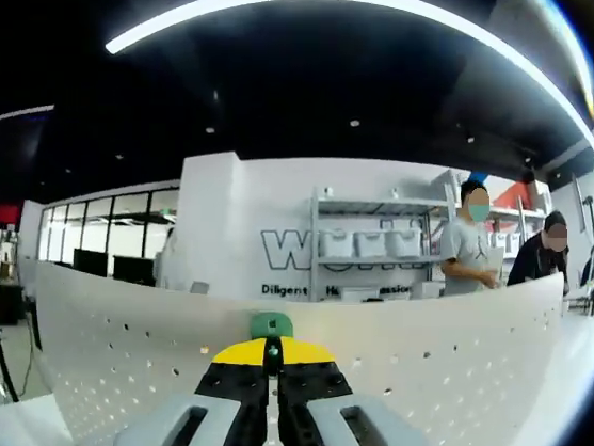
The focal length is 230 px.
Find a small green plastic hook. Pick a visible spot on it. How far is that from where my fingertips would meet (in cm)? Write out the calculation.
Where the fingertips would meet: at (291, 325), depth: about 12.8 cm
Small green plastic hook: at (271, 325), depth: about 12.7 cm
Forward = object depth - fingertip depth = 12.7 - 12.8 = -0.1 cm
Right of the fingertips: about -1.2 cm
Down from the fingertips: about 0.0 cm
Total distance = sqrt(forward^2 + right^2 + down^2) = sqrt((-0.1)^2 + (-1.2)^2 + 0.0^2) = 1.2 cm
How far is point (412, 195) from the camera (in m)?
2.472
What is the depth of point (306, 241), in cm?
261.3
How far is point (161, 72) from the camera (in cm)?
146.6
